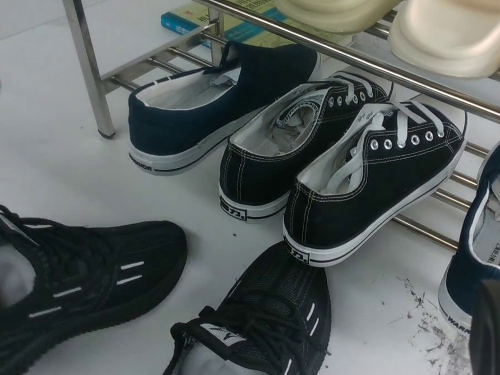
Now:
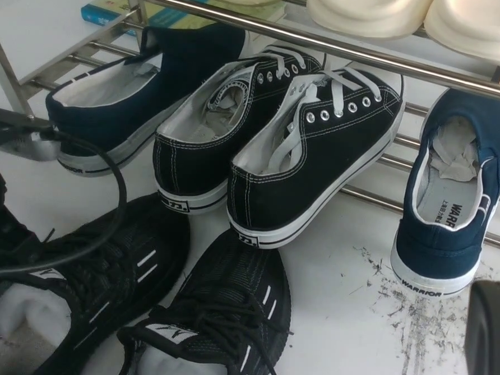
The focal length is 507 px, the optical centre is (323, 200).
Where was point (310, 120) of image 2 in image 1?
[374, 147]
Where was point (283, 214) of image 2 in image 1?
[338, 235]
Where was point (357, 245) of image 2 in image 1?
[401, 276]
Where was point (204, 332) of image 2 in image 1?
[252, 338]
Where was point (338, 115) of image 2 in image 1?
[401, 146]
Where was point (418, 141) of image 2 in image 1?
[475, 181]
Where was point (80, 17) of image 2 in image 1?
[160, 24]
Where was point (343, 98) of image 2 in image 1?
[407, 130]
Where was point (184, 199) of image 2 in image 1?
[243, 208]
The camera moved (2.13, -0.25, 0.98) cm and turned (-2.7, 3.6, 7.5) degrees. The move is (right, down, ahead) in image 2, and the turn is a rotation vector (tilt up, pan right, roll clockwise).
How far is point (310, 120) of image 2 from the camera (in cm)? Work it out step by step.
Match in image 1: (374, 147)
Lens distortion: small
Without the rotation = (374, 147) rotated by (2.7, -3.6, -7.5) degrees = (333, 119)
Shift in x = 333 - 310 = 23 px
Pixels from centre = 333 - 323 = 10 px
Depth = (focal length · move right - pixels from centre · move ahead) / shift = (507 · 2.13 - 10 · 0.98) / 23 = (1079.91 - 9.8) / 23 = 1070.11 / 23 = 46.5 cm
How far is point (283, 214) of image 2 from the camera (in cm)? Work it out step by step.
Match in image 1: (338, 235)
Lens distortion: small
Without the rotation = (338, 235) rotated by (2.7, -3.6, -7.5) degrees = (309, 211)
Shift in x = 309 - 283 = 26 px
Pixels from centre = 309 - 323 = -14 px
Depth = (focal length · move right - pixels from centre · move ahead) / shift = (507 · 2.13 - (-14) · 0.98) / 26 = (1079.91 - (-13.72)) / 26 = 1093.63 / 26 = 42.1 cm
